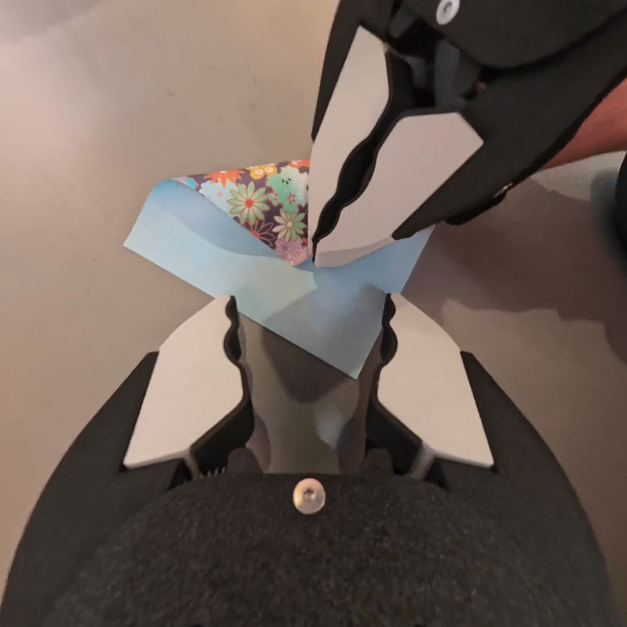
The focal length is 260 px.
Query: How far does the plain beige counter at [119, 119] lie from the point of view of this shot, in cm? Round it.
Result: Approximately 17 centimetres.
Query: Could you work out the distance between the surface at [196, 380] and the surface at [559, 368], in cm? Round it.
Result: Approximately 19 centimetres.
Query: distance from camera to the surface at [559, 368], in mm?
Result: Approximately 153 millimetres.
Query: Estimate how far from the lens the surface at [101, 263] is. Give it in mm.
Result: Approximately 150 millimetres.
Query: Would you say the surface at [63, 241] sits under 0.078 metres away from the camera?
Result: No.
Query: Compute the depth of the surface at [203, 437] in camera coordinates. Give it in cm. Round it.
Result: Approximately 6 centimetres.
